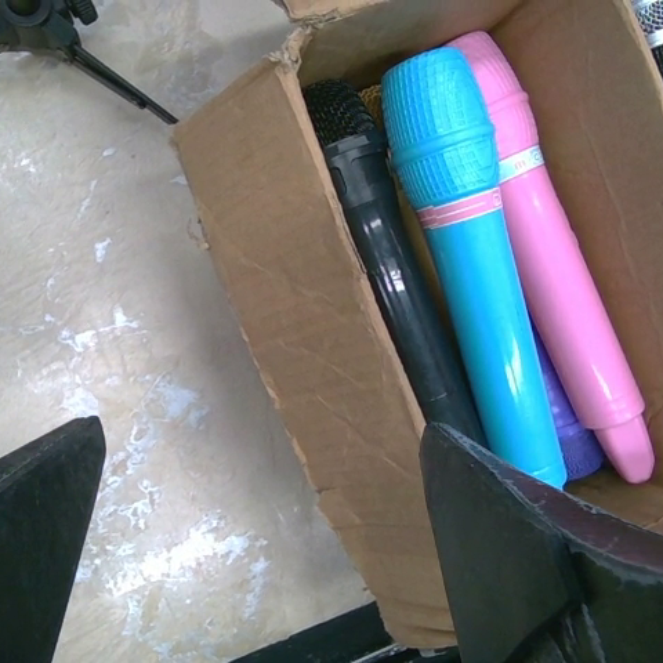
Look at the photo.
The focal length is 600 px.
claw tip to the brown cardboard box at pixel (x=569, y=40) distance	22 cm.
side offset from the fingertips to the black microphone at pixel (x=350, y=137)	Right 3 cm.
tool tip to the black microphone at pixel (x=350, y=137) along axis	15 cm.
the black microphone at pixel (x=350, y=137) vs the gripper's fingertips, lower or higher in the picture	Higher.
